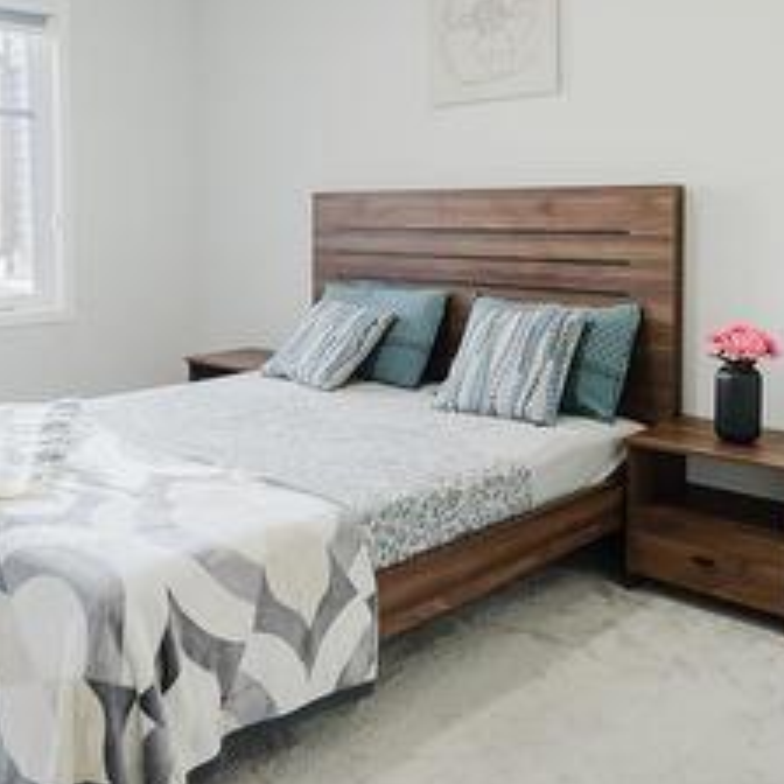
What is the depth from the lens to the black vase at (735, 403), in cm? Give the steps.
Edges: (738, 360), (738, 445)
Actual span parallel to the image plane ≈ 25.5 cm
Span in pixels = 445 - 360 = 85 px
Focal length ≈ 950 px
Depth = focal length * actual span / span in pixels = 950 * 25.5 / 85 = 285.0 cm
